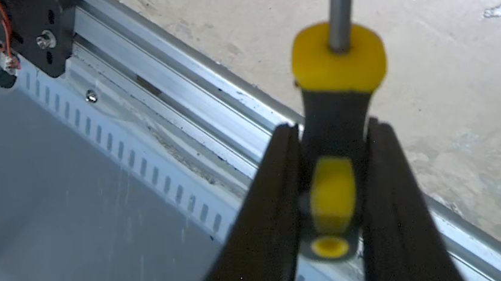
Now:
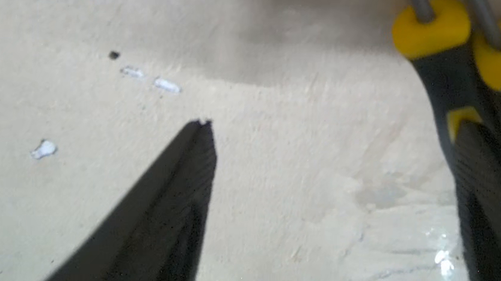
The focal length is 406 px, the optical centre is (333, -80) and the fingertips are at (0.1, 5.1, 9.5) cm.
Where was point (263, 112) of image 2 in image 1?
out of view
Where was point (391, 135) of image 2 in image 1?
out of view
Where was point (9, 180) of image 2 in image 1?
[449, 27]
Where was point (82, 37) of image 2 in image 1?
out of view
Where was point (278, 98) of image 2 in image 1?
out of view
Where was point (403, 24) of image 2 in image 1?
out of view
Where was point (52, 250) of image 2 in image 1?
[426, 100]
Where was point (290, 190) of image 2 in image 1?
out of view
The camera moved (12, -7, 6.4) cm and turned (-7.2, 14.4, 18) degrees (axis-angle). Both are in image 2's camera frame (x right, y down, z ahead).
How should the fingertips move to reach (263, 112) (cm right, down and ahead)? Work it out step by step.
Same point in image 1: out of view, so can't triangulate
Depth: about 11.5 cm
Right of the camera: about -2.0 cm
Down from the camera: about 5.1 cm
From the fingertips = (right, down, depth) - fingertips = (-2.0, 5.1, 11.5) - (0.1, 5.1, 9.5) = (-2.1, 0.0, 2.0) cm
Is that point where the fingertips would close? no
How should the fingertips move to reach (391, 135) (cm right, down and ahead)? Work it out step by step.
Same point in image 1: out of view, so can't triangulate
Depth: about 11.7 cm
Right of the camera: about 1.7 cm
Down from the camera: about 5.8 cm
From the fingertips = (right, down, depth) - fingertips = (1.7, 5.8, 11.7) - (0.1, 5.1, 9.5) = (1.6, 0.7, 2.2) cm
Is that point where the fingertips would close? no
